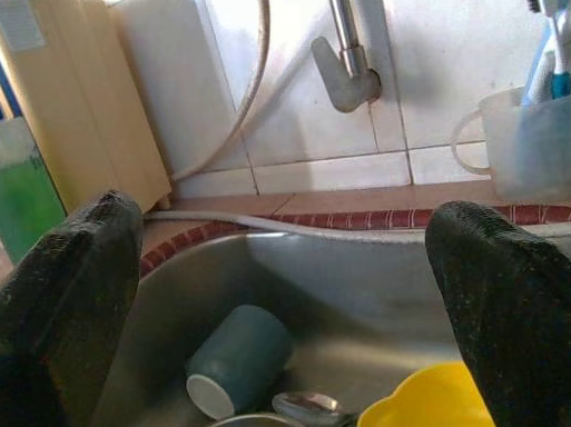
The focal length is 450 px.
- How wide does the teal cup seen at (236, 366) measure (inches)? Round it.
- ~3 in
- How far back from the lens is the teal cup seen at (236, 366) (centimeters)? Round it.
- ~42 cm
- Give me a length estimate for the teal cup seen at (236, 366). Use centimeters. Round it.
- ~11 cm
